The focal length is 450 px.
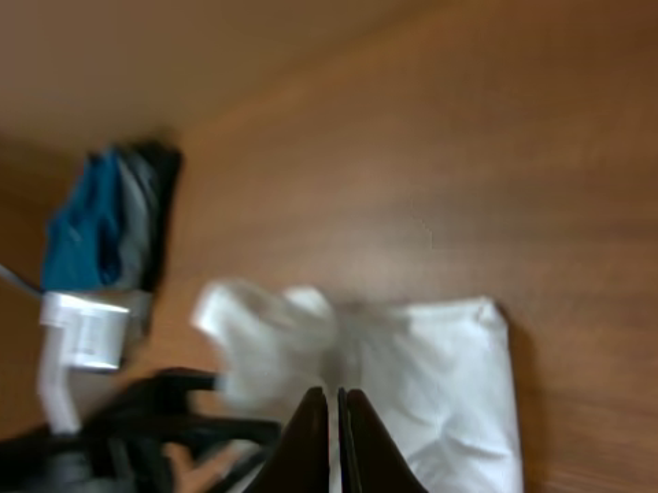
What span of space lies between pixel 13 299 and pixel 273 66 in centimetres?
74.7

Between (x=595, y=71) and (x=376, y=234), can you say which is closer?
(x=595, y=71)

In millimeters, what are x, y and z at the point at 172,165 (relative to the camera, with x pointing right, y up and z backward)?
(-251, 131, -720)

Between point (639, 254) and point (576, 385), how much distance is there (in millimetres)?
87

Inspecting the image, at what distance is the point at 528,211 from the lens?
1.009 feet

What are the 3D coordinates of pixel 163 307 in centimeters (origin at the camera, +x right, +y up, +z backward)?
(-24.2, -8.9, -66.0)

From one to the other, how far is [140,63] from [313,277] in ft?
1.17

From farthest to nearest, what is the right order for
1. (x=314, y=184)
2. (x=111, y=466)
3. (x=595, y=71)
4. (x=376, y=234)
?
1. (x=314, y=184)
2. (x=376, y=234)
3. (x=595, y=71)
4. (x=111, y=466)

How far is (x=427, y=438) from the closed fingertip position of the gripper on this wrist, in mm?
257

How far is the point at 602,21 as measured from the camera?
0.973 ft

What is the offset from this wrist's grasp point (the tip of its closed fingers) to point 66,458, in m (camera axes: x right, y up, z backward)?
(-0.129, -0.067, -0.121)

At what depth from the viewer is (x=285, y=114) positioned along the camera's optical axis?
21.25 inches

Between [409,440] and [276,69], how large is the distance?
0.44 meters

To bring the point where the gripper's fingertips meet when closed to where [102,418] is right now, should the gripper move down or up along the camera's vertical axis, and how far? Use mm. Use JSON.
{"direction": "down", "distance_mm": 55}

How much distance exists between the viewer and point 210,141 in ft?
2.18

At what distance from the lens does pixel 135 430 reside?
21.9 cm

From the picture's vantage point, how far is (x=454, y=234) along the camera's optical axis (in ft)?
1.13

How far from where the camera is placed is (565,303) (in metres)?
0.28

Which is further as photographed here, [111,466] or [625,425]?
[625,425]

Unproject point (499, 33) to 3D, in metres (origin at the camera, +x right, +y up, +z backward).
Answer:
(0.138, 0.172, -0.351)

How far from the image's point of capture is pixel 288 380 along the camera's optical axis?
0.985 ft

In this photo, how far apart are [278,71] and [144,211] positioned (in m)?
0.31

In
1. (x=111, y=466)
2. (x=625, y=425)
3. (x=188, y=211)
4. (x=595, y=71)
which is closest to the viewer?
(x=111, y=466)

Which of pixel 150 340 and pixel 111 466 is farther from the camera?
pixel 150 340

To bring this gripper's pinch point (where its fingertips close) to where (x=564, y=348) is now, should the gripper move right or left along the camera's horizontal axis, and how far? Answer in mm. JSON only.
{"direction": "right", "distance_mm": 145}

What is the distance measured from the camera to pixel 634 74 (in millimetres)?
276

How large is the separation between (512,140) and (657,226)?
11.5 centimetres
